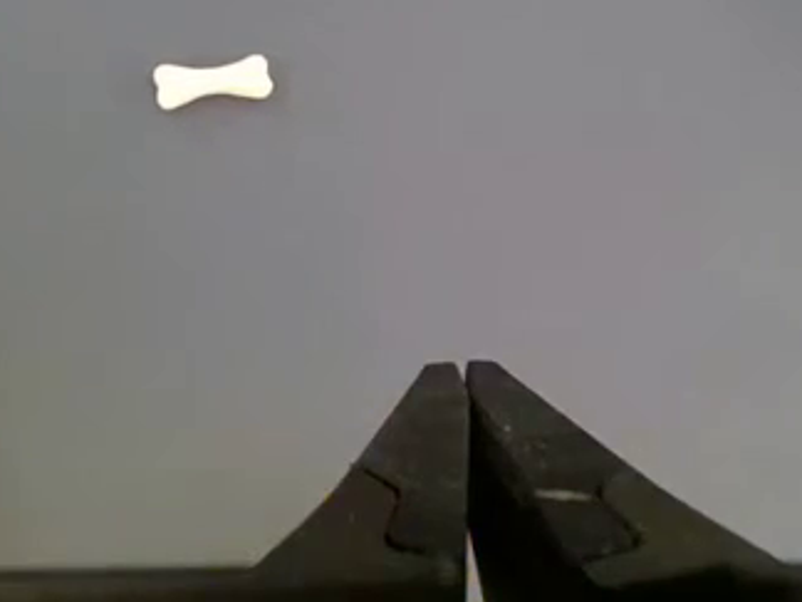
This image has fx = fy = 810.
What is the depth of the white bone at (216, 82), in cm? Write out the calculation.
Real span ~ 2.5 cm
Endpoints: (155, 88), (271, 77)
Apparent span = sqrt((271 - 155)**2 + (88 - 77)**2) = 117 px
Depth = focal length * real span / apparent span = 810 * 2.5 / 117 = 17.3 cm
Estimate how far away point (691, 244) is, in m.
0.212
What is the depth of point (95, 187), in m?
0.177
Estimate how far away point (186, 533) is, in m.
0.190
